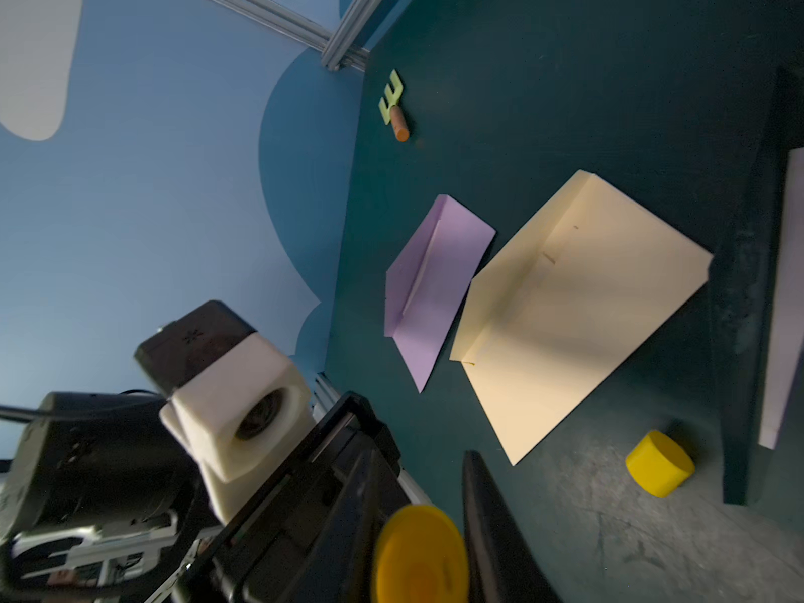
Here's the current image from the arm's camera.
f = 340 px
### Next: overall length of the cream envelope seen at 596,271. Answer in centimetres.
21.3 cm.

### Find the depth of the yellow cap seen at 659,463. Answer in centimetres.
19.4 cm.

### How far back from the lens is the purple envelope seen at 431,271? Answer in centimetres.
44.6 cm.

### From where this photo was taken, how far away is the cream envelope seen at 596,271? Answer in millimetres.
261 mm.

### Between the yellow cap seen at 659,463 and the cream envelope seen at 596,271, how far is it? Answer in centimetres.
12.5 cm.

